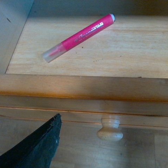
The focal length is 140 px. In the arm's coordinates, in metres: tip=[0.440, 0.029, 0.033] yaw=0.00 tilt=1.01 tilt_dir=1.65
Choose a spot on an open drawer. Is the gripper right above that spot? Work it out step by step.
Open drawer: at (97, 88)
Going straight down, the gripper lands at: (115, 116)
Error right in the image ≈ -0.009 m
Error up in the image ≈ 0.009 m
Image right, in the arm's axes = (cos(yaw), sin(yaw)) = (cos(0.00), sin(0.00)) = (1.000, 0.000)
Image up, in the arm's axes = (-sin(yaw), cos(yaw)) = (0.000, 1.000)
Move = error right * image right + error up * image up = -0.009 * (1.000, 0.000) + 0.009 * (0.000, 1.000) = (-0.009, 0.009) m
Target = tip + move = (0.440, 0.029) + (-0.009, 0.009) = (0.431, 0.038) m
Distance to move = sqrt((-0.009)^2 + 0.009^2) = 0.013 m
Lined up (within 0.02 m)? 0.013 < 0.02, so yes
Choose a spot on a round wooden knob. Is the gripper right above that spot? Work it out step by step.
Round wooden knob: at (110, 129)
Going straight down, the gripper lands at: (115, 116)
Error right in the image ≈ -0.006 m
Error up in the image ≈ -0.004 m
Image right, in the arm's axes = (cos(yaw), sin(yaw)) = (cos(0.00), sin(0.00)) = (1.000, 0.000)
Image up, in the arm's axes = (-sin(yaw), cos(yaw)) = (0.000, 1.000)
Move = error right * image right + error up * image up = -0.006 * (1.000, 0.000) + (-0.004) * (0.000, 1.000) = (-0.006, -0.004) m
Target = tip + move = (0.440, 0.029) + (-0.006, -0.004) = (0.434, 0.025) m
Distance to move = sqrt((-0.006)^2 + (-0.004)^2) = 0.007 m
Lined up (within 0.02 m)? 0.007 < 0.02, so yes
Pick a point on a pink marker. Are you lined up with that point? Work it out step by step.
Pink marker: at (79, 36)
Going straight down, the gripper lands at: (115, 116)
Error right in the image ≈ -0.054 m
Error up in the image ≈ 0.139 m
Image right, in the arm's axes = (cos(yaw), sin(yaw)) = (cos(0.00), sin(0.00)) = (1.000, 0.000)
Image up, in the arm's axes = (-sin(yaw), cos(yaw)) = (0.000, 1.000)
Move = error right * image right + error up * image up = -0.054 * (1.000, 0.000) + 0.139 * (0.000, 1.000) = (-0.054, 0.139) m
Target = tip + move = (0.440, 0.029) + (-0.054, 0.139) = (0.386, 0.168) m
Distance to move = sqrt((-0.054)^2 + 0.139^2) = 0.149 m
Lined up (within 0.02 m)? 0.149 >= 0.02, so no
